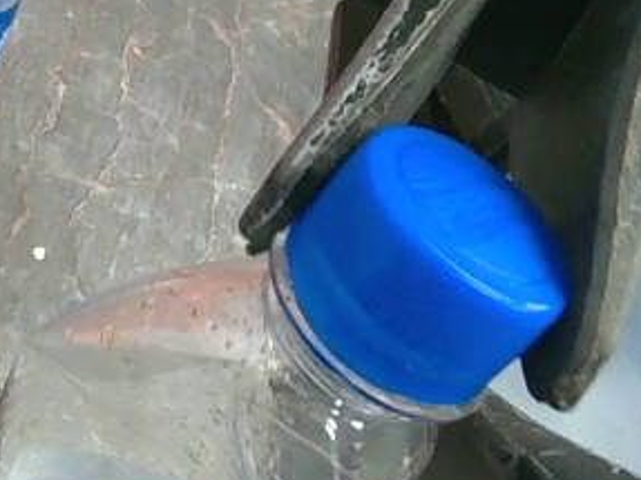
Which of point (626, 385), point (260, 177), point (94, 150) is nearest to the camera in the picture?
point (94, 150)

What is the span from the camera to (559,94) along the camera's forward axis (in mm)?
127

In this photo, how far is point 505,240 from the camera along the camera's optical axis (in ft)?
0.321

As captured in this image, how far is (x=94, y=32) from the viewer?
1.663ft

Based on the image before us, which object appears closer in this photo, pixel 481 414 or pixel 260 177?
pixel 481 414

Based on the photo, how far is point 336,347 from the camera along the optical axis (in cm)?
9.7

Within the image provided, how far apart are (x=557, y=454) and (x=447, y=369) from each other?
0.073 ft

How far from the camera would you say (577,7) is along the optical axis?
6.27 inches

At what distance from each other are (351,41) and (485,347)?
0.079 m

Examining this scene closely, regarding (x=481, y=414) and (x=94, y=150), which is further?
(x=94, y=150)

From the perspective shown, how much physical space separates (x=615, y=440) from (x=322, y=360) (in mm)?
627

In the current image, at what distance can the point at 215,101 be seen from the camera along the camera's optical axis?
548 millimetres

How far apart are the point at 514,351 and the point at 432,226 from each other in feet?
0.055

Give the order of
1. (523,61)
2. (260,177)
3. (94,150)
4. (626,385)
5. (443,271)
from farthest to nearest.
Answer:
(626,385) → (260,177) → (94,150) → (523,61) → (443,271)

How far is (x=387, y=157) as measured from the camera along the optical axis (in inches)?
3.86

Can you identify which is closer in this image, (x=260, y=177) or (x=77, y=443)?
(x=77, y=443)

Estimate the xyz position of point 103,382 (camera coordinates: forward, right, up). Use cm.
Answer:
(11.7, -3.0, -2.0)

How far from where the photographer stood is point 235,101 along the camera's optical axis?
56.0 cm

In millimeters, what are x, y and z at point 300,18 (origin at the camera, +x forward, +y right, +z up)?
(640, -16, 160)

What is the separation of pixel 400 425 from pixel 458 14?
0.165 feet

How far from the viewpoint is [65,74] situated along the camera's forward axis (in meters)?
0.480

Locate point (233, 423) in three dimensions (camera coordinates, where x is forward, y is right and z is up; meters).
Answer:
(0.108, -0.011, -0.023)

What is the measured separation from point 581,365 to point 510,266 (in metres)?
0.013
